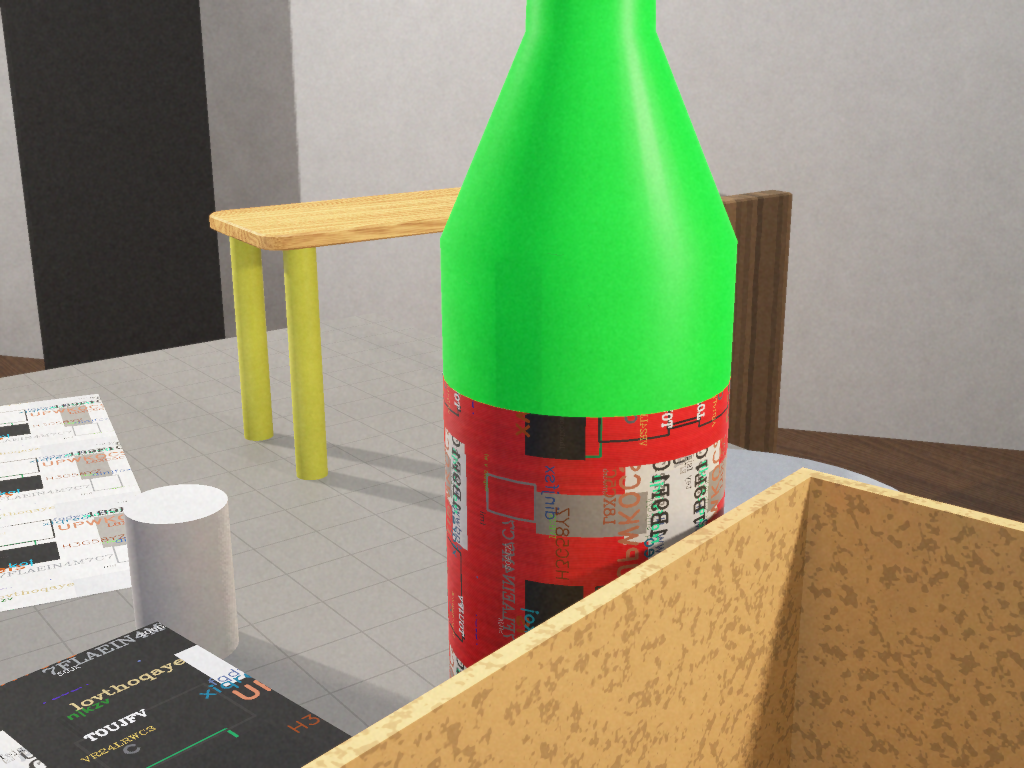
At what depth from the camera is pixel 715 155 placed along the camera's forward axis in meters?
3.360

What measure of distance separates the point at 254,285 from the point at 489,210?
42.2cm

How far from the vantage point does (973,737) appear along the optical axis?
31.9 cm

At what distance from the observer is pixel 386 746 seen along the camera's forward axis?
0.707ft

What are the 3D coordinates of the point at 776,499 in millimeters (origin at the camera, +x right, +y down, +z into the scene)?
(69, 30, 319)

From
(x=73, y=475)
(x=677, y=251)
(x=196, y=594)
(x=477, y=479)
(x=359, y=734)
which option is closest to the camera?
(x=359, y=734)

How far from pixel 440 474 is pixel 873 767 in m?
0.354

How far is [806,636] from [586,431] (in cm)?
10.5

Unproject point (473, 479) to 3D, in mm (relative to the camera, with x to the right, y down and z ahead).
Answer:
(-10, 24, 308)

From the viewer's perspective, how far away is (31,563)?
0.557 m

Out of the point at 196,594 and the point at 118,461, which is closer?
the point at 196,594

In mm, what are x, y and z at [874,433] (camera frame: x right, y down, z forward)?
(1026, 140, 3449)

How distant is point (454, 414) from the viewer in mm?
311

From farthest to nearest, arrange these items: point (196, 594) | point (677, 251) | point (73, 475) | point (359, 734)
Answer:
point (73, 475) > point (196, 594) > point (677, 251) > point (359, 734)

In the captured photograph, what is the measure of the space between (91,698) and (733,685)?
0.644 ft

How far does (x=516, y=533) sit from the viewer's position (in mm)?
303

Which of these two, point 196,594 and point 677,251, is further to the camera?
point 196,594

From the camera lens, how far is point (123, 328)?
3233mm

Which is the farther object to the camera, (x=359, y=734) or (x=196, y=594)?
(x=196, y=594)

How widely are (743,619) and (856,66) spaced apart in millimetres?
3119

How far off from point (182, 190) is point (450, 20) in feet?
2.965

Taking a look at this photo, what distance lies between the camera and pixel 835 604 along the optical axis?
0.337m

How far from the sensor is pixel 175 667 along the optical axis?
393 millimetres
